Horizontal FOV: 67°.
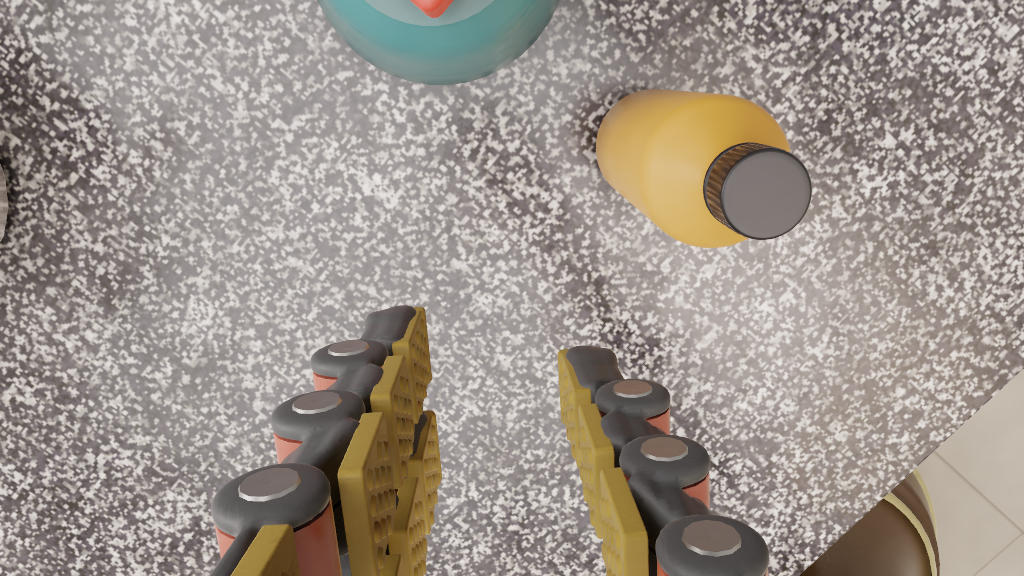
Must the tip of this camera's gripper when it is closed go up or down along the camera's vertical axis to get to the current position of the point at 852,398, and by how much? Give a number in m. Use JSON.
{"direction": "down", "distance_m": 0.028}

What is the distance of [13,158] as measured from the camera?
14.20 inches

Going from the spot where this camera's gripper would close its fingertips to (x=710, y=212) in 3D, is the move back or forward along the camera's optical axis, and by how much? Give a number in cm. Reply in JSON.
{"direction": "forward", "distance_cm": 6.7}

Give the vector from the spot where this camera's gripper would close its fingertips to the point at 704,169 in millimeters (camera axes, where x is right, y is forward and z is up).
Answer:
(63, 74, 66)

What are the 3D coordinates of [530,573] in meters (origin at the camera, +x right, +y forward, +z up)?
(0.010, 0.429, -0.158)

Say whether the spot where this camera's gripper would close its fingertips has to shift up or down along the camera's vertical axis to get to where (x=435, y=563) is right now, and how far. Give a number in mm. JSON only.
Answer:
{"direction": "down", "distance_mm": 121}

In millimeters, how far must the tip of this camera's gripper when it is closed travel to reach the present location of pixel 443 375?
233

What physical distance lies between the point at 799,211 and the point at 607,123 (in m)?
0.14

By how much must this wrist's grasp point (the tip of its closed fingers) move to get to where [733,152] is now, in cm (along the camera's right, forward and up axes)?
(6.6, 5.4, 6.8)

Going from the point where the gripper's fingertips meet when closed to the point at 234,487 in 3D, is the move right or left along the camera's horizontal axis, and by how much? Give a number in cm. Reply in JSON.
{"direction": "left", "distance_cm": 3.3}

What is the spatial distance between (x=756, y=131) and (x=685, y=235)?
0.132ft

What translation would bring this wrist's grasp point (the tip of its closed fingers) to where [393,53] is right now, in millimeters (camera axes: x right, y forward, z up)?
(-44, 143, 123)

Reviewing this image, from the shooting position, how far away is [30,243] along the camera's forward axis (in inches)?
14.62

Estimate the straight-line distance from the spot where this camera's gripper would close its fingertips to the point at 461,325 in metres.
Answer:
0.22

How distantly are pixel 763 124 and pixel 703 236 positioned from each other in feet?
0.13

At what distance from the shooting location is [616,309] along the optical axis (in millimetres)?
390

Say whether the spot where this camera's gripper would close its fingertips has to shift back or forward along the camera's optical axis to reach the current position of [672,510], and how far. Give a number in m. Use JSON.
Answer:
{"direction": "back", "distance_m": 0.051}

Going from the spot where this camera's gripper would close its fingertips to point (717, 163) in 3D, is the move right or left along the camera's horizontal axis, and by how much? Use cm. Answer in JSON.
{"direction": "right", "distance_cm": 6.3}

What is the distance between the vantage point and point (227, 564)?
8.6cm

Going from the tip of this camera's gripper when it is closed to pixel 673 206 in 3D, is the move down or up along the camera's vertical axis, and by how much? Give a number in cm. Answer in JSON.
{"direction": "up", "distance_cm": 5.6}
